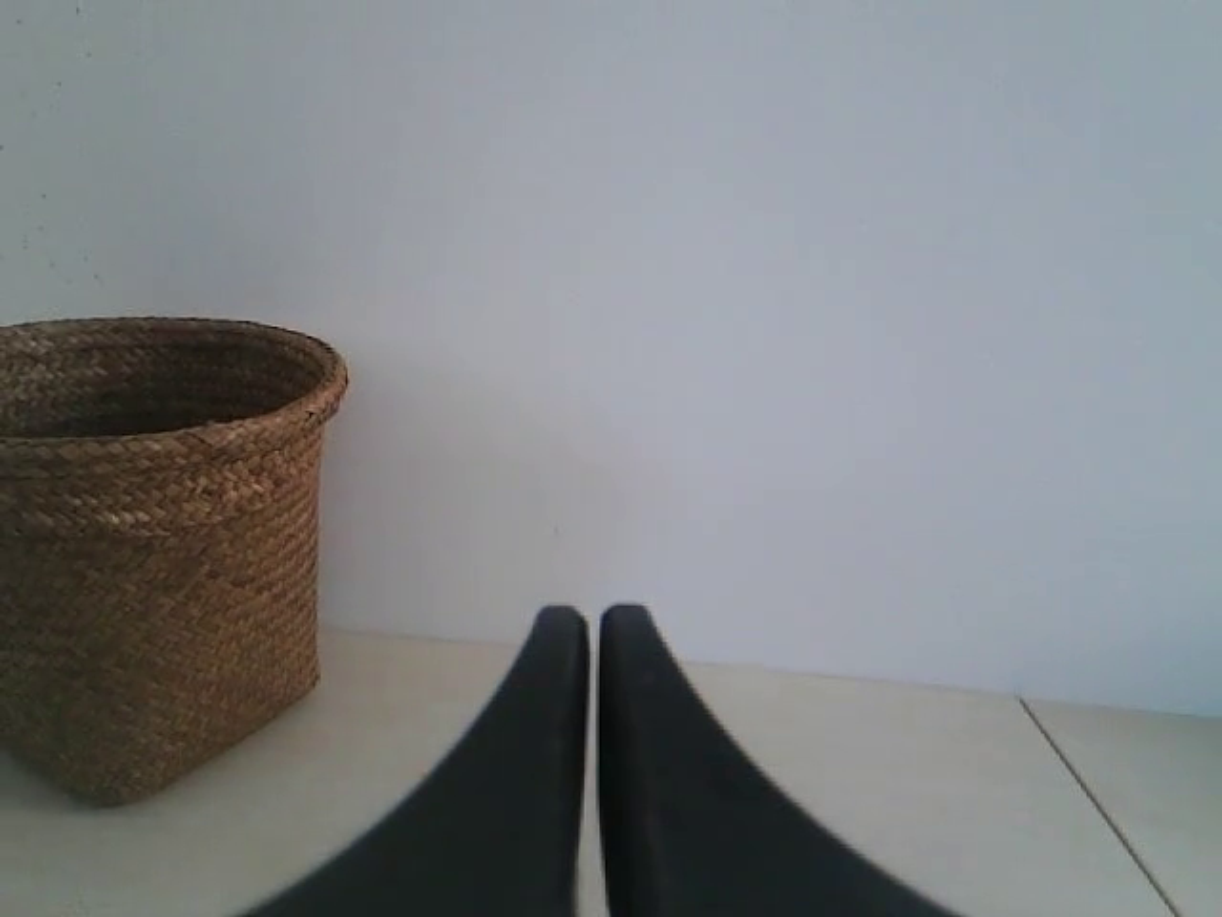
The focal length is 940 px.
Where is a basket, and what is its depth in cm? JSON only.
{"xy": [153, 545], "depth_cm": 49.1}
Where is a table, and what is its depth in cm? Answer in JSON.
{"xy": [1098, 805], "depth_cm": 63.8}
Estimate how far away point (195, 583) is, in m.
0.518
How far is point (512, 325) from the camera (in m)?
0.656
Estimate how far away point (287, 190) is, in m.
0.628
